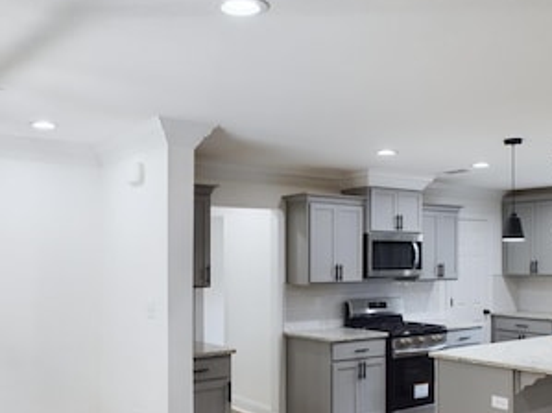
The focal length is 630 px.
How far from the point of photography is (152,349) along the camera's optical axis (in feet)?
12.9

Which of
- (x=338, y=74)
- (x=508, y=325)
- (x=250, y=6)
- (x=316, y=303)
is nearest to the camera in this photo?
(x=250, y=6)

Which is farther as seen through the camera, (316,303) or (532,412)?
(316,303)

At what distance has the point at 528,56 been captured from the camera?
2.76m

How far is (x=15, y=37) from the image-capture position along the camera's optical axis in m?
2.47

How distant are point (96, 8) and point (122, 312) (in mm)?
2644

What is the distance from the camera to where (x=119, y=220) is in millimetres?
4501

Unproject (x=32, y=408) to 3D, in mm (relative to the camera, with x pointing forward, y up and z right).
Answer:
(4378, -1450, -1746)

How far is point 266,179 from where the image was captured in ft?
19.0

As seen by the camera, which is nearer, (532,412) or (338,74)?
(338,74)

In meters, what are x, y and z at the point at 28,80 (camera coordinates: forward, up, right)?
(3.06, 0.59, -1.18)

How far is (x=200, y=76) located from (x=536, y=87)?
1664 mm

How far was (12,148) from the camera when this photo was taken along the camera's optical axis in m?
4.44

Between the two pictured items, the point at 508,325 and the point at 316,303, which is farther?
the point at 508,325

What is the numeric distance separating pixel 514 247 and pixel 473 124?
13.6ft

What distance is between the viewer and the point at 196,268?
4.76 m

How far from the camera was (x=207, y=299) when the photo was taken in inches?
286

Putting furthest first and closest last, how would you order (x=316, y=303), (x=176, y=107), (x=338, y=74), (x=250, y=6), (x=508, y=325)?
(x=508, y=325) → (x=316, y=303) → (x=176, y=107) → (x=338, y=74) → (x=250, y=6)

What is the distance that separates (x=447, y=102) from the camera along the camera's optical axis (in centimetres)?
354

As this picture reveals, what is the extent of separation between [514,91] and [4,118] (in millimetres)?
2902

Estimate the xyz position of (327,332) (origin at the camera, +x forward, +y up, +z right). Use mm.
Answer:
(5788, -1182, 478)

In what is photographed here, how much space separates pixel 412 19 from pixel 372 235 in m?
3.86

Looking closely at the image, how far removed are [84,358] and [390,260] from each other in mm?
3084
